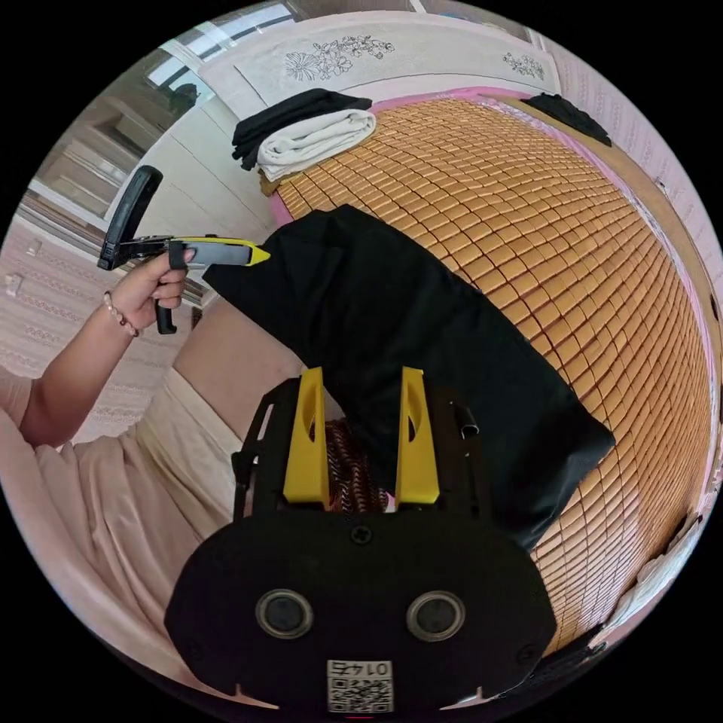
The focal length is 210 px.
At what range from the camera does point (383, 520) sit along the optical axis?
4.6 cm

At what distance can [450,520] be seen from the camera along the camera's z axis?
4.5cm
